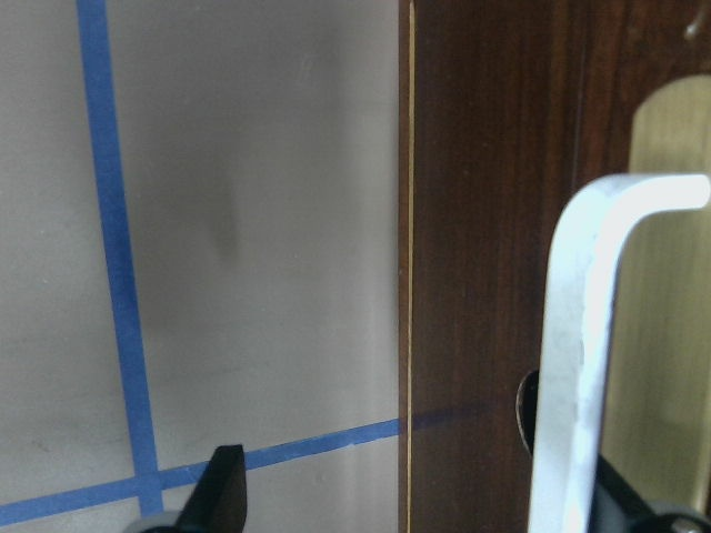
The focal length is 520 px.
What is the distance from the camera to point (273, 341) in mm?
249

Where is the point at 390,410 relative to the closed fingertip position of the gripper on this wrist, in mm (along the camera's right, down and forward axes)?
(5, 20, 123)

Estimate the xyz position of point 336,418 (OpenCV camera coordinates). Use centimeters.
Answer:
(-1.2, 7.9, 27.1)

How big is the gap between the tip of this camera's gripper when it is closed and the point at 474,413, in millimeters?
68

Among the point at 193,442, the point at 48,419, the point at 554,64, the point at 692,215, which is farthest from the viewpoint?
the point at 193,442

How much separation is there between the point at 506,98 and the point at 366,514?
0.765ft

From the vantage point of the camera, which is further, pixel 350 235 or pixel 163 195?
pixel 350 235

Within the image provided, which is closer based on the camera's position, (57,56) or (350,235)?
(57,56)

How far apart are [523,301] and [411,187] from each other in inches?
3.46

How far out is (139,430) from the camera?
23.3 centimetres

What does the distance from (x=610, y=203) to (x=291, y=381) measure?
187mm

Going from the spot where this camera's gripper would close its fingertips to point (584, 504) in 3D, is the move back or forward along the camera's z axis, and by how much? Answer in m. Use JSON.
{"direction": "back", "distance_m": 0.041}

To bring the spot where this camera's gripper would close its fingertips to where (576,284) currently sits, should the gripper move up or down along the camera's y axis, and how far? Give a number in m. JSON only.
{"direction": "up", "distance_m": 0.054}

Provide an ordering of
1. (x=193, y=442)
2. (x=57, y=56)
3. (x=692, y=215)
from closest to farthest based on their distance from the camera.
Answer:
(x=692, y=215), (x=57, y=56), (x=193, y=442)

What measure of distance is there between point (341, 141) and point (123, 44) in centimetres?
9.7

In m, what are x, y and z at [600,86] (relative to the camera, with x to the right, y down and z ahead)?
(0.066, -0.050, 0.141)

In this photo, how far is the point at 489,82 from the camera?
0.602ft

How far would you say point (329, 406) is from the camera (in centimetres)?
26.8

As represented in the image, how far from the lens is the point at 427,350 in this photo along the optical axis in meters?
0.249

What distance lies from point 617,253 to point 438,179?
123mm

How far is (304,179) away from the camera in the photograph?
239 mm

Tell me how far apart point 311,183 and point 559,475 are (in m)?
0.164

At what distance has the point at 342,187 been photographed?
0.810 ft

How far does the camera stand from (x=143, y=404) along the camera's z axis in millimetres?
231

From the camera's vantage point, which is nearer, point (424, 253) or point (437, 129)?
point (437, 129)

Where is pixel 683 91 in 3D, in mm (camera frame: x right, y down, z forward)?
(72, -39, 113)

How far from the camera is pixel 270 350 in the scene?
0.818 ft
